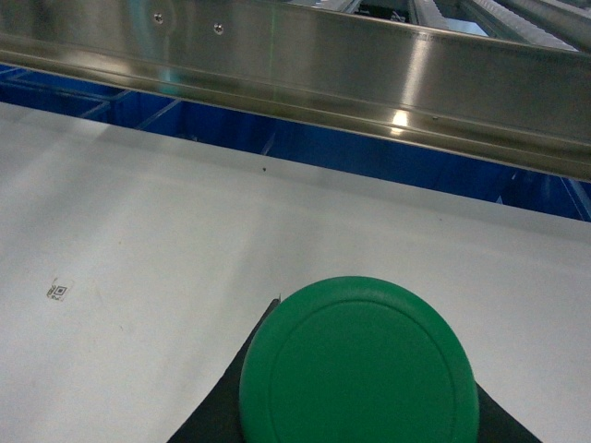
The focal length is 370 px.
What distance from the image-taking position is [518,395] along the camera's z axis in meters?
0.285

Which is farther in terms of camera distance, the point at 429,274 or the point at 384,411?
the point at 429,274

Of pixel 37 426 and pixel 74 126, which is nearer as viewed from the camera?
pixel 37 426

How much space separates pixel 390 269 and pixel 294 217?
0.111m

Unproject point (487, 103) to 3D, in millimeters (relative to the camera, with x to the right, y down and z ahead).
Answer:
(158, -106, 312)

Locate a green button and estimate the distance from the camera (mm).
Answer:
[359, 365], 64 mm

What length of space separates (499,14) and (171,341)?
80.1 cm

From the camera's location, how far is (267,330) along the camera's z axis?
0.223 feet

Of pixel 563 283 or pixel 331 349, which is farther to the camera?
pixel 563 283

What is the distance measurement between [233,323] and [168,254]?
0.315 ft

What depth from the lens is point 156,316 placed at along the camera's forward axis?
300mm

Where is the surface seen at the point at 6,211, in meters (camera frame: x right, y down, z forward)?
(-0.292, -0.017, 0.364)

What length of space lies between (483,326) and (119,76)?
423 mm

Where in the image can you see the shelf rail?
(323, 65)

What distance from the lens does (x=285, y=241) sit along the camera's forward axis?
365 mm

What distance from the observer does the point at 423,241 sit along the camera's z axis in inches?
14.99

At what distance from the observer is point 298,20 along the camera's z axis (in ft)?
0.985

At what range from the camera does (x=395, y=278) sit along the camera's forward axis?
1.135 ft

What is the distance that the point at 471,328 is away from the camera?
318 millimetres
